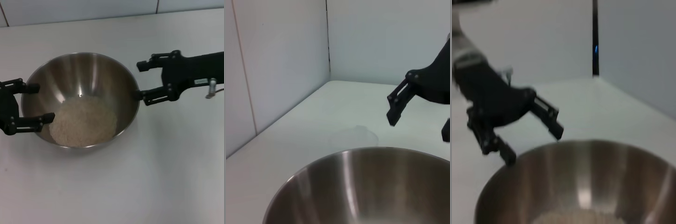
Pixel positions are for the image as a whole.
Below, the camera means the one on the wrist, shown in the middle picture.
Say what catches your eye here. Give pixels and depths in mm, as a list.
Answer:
- bowl (386, 187): 339 mm

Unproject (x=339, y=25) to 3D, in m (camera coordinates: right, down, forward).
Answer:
(0.003, -0.239, 0.791)

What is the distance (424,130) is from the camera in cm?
55.5

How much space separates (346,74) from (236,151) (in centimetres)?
42.9

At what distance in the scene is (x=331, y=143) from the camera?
526 millimetres

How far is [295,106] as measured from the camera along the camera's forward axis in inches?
26.99

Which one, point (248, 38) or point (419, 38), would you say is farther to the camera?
point (419, 38)

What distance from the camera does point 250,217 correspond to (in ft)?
1.22

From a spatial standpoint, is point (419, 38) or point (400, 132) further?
point (419, 38)

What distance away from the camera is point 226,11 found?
449 millimetres

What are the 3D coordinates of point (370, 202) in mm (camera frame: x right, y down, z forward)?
(38, 109, 341)

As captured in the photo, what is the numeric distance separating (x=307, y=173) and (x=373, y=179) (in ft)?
0.28

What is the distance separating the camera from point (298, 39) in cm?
66.4

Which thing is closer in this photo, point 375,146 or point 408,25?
point 375,146

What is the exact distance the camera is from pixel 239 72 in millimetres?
493

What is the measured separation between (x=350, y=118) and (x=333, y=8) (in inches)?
13.33

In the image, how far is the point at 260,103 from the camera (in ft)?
1.83

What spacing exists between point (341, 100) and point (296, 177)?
43.5cm
